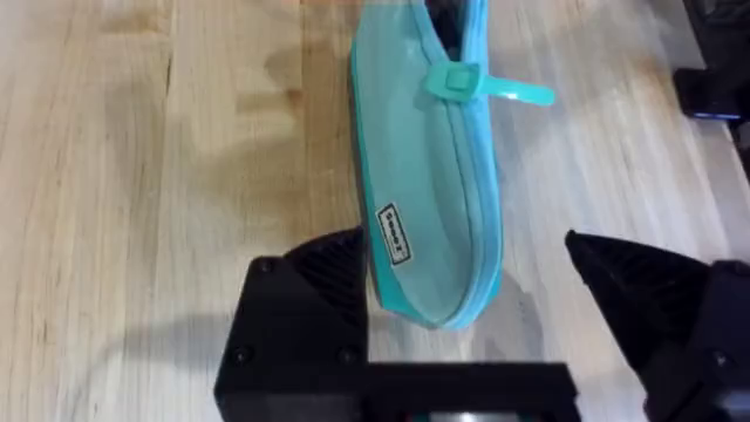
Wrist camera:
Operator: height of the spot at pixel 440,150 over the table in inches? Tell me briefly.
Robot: It's 3.6 inches up.
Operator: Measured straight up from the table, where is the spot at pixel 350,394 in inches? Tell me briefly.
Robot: Its height is 7.4 inches.
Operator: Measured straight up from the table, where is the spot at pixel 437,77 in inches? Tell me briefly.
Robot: Its height is 4.0 inches.
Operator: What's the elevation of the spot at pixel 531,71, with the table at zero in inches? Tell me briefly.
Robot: Its height is 0.0 inches.
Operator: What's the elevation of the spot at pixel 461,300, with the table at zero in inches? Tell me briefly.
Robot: It's 2.9 inches up.
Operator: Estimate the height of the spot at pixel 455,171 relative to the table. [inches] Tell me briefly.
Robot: Its height is 3.7 inches.
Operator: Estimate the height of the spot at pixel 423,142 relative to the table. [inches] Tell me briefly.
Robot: Its height is 3.2 inches.
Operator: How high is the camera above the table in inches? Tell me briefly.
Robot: The camera is at 10.7 inches.
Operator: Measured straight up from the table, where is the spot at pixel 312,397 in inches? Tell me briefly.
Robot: Its height is 7.3 inches.
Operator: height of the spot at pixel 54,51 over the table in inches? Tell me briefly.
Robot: Its height is 0.0 inches.
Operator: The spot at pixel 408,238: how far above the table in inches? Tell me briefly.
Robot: It's 2.1 inches up.
